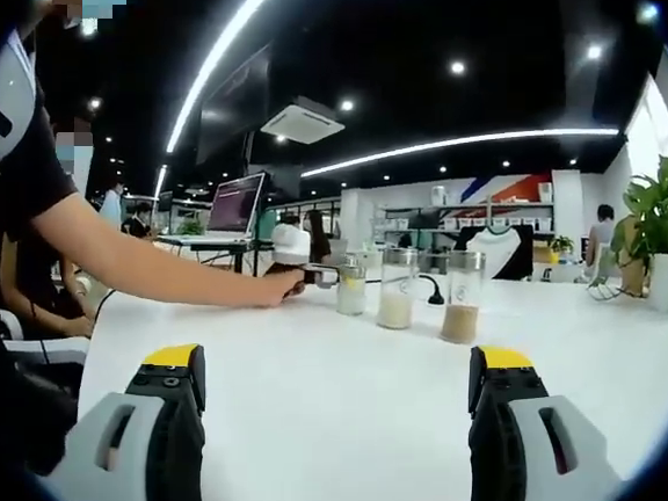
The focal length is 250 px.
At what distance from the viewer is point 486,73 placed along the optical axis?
193.4 centimetres

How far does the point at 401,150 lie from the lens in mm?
3992

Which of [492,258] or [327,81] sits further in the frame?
[327,81]

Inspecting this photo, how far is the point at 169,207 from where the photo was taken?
3597mm

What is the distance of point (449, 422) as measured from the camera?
130mm

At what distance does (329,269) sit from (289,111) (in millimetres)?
2991

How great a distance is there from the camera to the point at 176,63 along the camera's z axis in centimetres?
181.3

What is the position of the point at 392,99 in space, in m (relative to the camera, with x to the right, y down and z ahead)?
(0.822, -2.122, 2.901)

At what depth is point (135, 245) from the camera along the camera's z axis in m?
0.265

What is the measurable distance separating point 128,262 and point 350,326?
345 mm

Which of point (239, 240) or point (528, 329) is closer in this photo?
point (528, 329)

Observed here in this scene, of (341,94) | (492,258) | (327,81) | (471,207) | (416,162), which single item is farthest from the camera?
(416,162)

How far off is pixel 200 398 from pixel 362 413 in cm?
12.2

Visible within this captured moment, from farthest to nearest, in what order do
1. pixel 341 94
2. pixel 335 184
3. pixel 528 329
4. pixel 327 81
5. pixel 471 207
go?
pixel 335 184
pixel 471 207
pixel 341 94
pixel 327 81
pixel 528 329

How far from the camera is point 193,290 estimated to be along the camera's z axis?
1.081ft

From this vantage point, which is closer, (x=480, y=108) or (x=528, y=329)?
(x=528, y=329)

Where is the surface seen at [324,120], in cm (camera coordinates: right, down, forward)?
(-13.8, -175.4, 296.8)

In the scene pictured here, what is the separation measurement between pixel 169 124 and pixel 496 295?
4860mm

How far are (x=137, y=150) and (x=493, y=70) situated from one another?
671.2 centimetres

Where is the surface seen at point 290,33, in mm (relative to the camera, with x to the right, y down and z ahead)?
(-455, -2193, 1718)

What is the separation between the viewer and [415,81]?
244.6 cm

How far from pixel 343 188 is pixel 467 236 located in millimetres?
5289

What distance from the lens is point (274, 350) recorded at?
262 mm
